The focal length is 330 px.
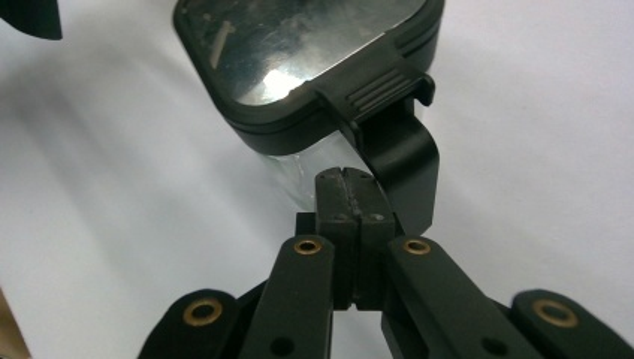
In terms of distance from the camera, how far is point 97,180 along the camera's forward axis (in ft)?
0.69

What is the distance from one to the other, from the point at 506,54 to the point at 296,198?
5.31 inches

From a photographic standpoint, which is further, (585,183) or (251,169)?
(251,169)

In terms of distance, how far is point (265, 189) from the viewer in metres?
0.18

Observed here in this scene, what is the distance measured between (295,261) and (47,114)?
0.28 metres

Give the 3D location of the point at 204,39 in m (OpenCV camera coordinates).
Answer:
(-0.038, -0.048, 0.111)

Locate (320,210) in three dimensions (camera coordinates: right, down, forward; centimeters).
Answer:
(0.1, 0.8, 8.2)

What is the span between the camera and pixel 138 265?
0.18 metres

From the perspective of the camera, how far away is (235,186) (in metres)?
0.18

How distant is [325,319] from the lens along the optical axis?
0.169 ft

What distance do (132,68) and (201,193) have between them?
134mm

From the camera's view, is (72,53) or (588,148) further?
(72,53)

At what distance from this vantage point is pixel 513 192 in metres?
0.14

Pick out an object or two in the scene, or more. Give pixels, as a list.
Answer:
- black lid [299, 51]

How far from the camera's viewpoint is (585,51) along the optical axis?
16.1 centimetres

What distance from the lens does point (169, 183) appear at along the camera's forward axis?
194 mm

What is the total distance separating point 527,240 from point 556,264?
1.3cm

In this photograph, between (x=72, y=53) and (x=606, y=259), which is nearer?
(x=606, y=259)
